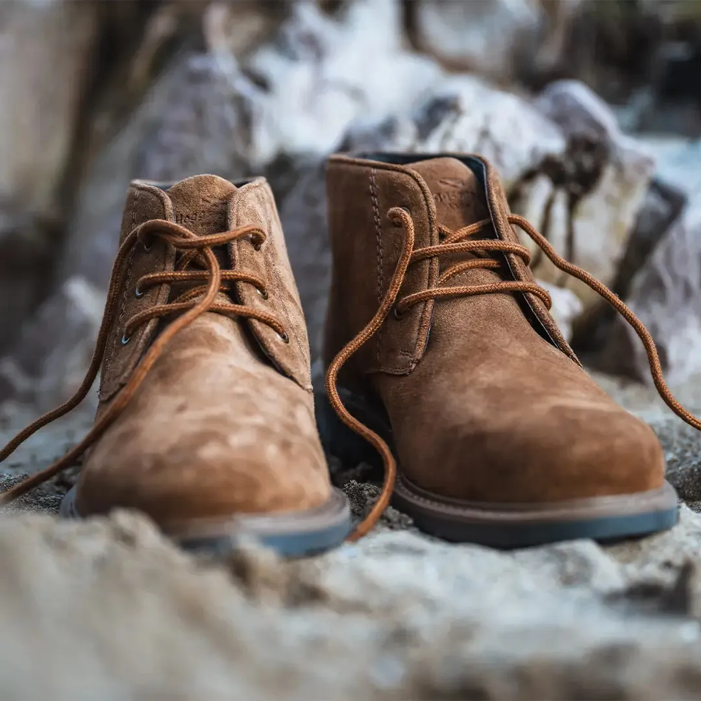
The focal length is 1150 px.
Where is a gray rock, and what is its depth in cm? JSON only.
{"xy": [586, 190], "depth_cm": 78.1}
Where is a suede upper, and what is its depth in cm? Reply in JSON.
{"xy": [208, 377], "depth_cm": 44.5}
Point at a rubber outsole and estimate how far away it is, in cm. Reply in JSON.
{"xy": [500, 515], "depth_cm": 43.5}
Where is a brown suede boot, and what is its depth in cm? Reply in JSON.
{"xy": [474, 367], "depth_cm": 48.6}
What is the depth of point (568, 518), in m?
0.425
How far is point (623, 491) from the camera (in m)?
0.431
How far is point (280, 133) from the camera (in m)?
0.982
